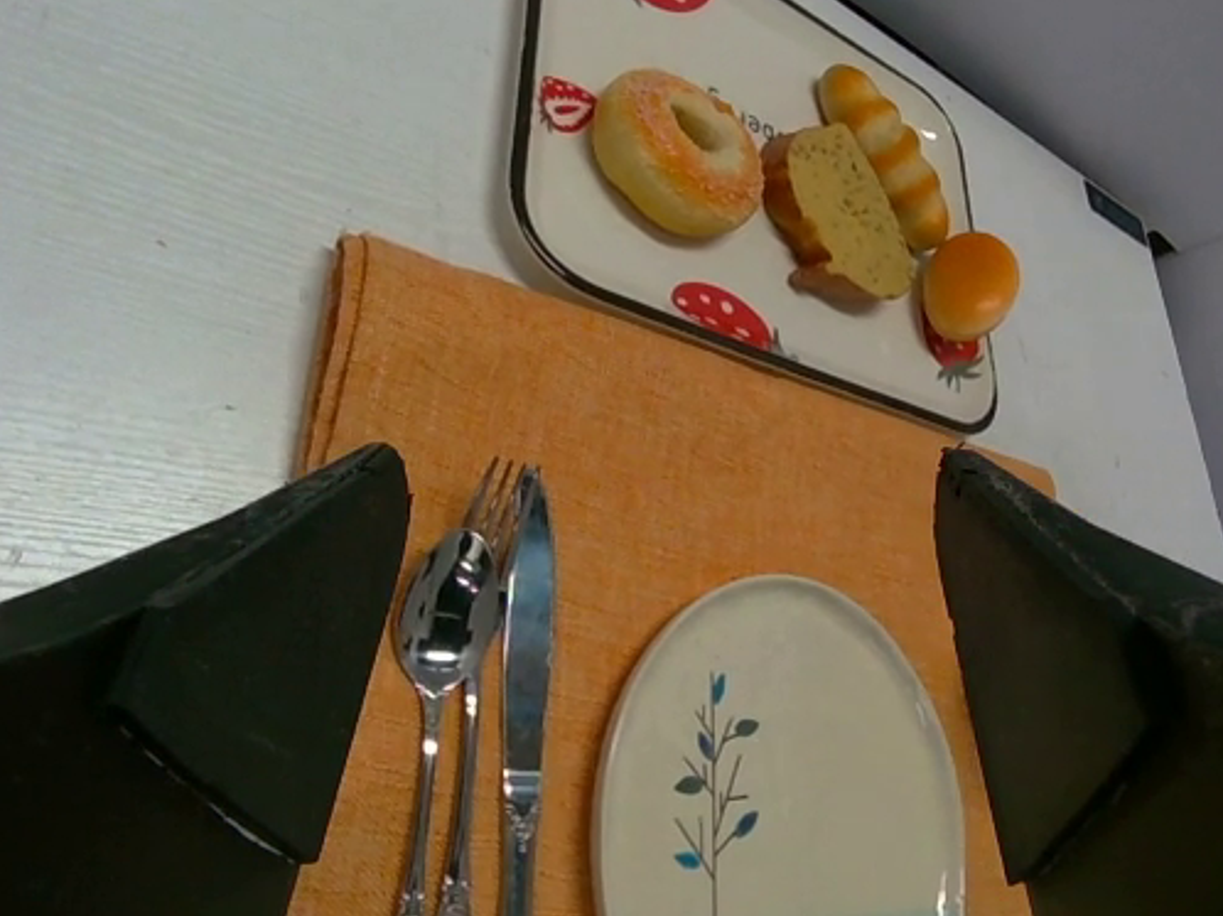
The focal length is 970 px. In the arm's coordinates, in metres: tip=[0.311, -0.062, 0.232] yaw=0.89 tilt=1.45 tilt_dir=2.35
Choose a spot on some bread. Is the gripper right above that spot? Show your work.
Bread: at (826, 202)
Going straight down, the gripper lands at: (227, 680)
Offset right in the image ≈ 0.248 m
Offset up in the image ≈ 0.293 m
Image right, in the arm's axes = (cos(yaw), sin(yaw)) = (cos(0.89), sin(0.89)) = (0.629, 0.777)
Image up, in the arm's axes = (-sin(yaw), cos(yaw)) = (-0.777, 0.629)
Move = offset right · image right + offset up · image up = 0.248 · (0.629, 0.777) + 0.293 · (-0.777, 0.629) = (-0.072, 0.377) m
Target = tip + move = (0.311, -0.062) + (-0.072, 0.377) = (0.239, 0.315) m
Length of the move = √((-0.072)² + 0.377²) = 0.384 m
Lined up (within 0.02 m)? 0.384 ≥ 0.02, so no
